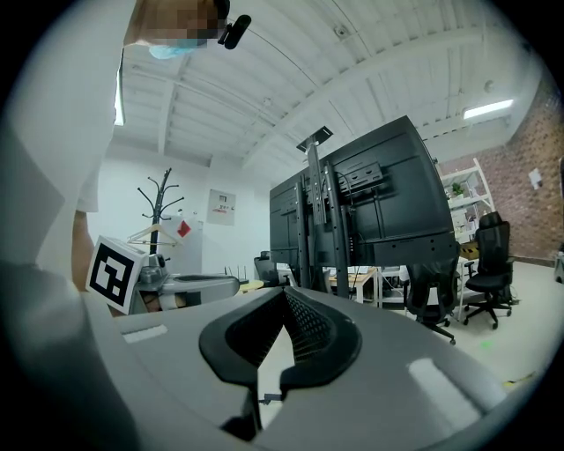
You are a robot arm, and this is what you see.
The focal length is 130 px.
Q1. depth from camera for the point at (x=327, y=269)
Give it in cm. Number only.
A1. 130.3

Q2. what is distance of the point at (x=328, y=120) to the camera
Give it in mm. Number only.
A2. 1594

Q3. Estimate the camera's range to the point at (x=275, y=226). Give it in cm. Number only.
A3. 109.5

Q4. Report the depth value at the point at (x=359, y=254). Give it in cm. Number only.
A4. 54.7

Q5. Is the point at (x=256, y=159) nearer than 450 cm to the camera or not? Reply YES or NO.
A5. YES

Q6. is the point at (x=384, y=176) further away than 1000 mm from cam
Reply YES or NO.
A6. NO

